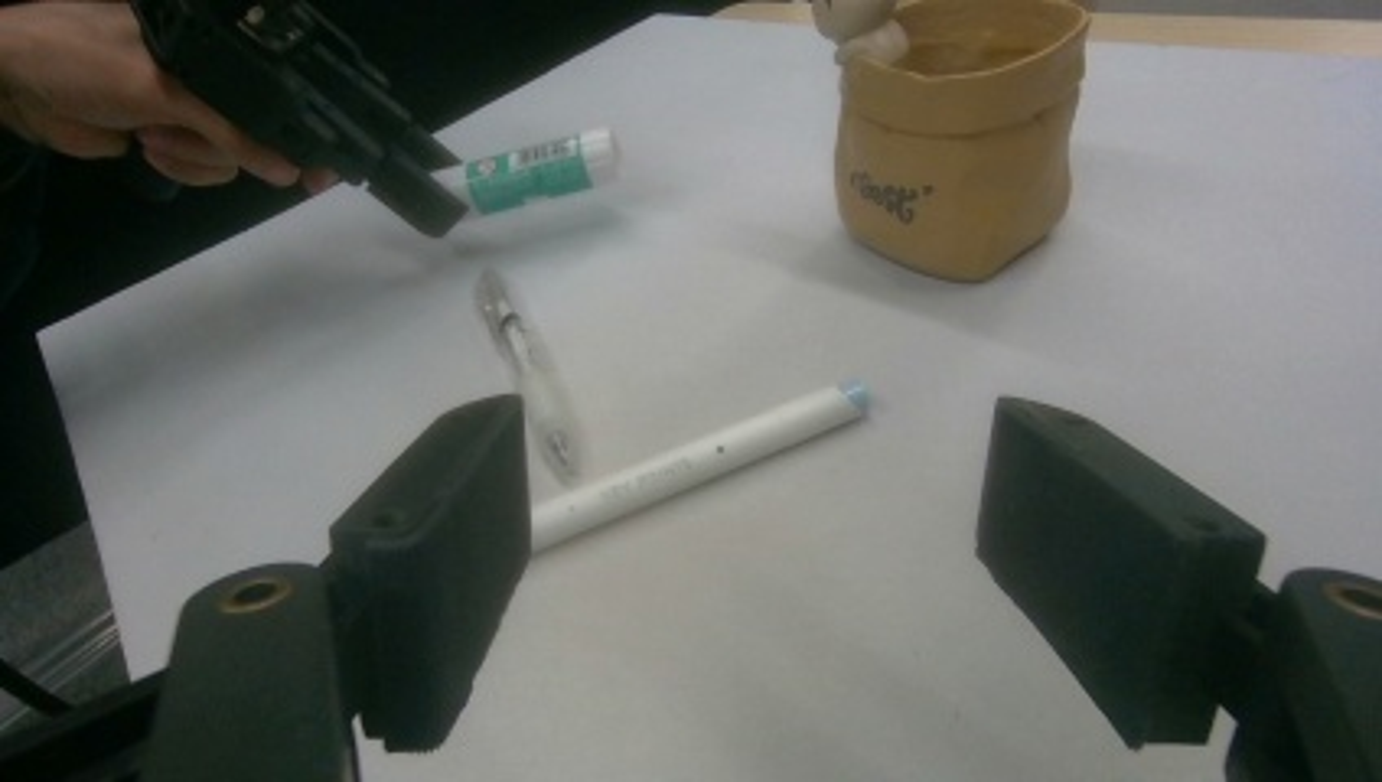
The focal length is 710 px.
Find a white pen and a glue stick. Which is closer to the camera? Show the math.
White pen: at (832, 405), depth ≈ 21.7 cm
Glue stick: at (558, 167), depth ≈ 32.4 cm
Compare the depths: 21.7 < 32.4
Answer: white pen
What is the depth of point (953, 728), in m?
0.153
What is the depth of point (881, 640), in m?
0.171
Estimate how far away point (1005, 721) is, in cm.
15.1
